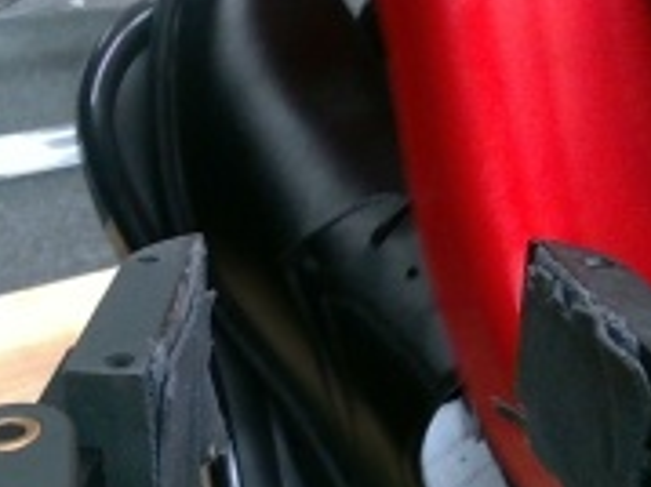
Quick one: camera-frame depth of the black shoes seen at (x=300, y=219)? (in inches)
10.8 in.

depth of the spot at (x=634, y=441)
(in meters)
0.078 m.

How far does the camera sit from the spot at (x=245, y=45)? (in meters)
0.287 m.

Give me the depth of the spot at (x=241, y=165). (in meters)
0.283 m.

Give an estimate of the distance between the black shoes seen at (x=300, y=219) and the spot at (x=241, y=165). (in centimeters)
3.0 cm.

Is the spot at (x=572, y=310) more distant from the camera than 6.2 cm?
Yes.

